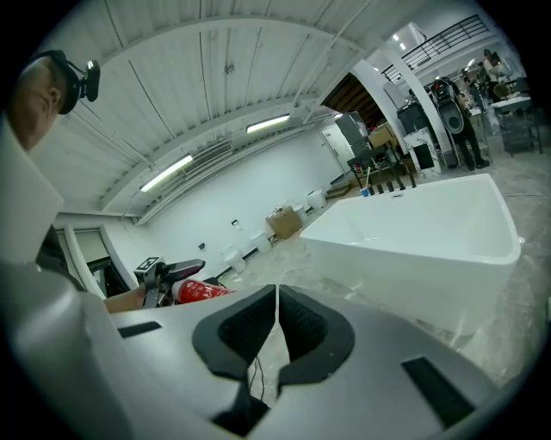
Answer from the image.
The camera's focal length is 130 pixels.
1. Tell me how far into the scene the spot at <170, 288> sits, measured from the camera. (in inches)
8.3
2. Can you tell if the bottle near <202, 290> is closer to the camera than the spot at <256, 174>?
yes
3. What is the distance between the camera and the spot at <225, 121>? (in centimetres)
191.1
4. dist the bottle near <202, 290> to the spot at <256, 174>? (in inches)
153.1
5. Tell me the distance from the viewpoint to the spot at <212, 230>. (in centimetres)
335.9
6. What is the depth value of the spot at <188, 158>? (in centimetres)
198.8
